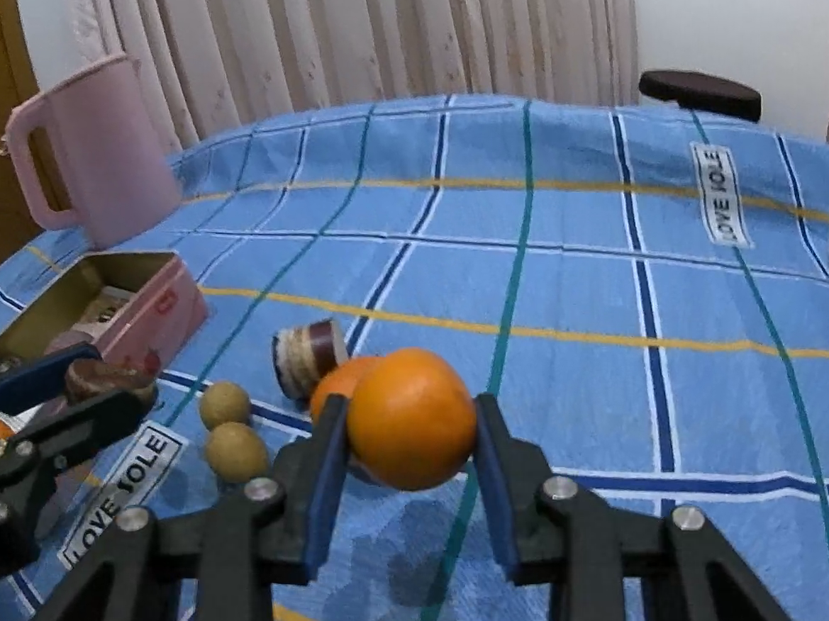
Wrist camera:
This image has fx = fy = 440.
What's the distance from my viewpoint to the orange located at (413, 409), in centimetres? Roughly 10.0 cm
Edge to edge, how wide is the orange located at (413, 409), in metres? Roughly 0.034 m
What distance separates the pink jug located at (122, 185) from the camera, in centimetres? Roughly 40.9 cm
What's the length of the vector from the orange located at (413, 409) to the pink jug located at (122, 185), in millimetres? Roughly 477 mm
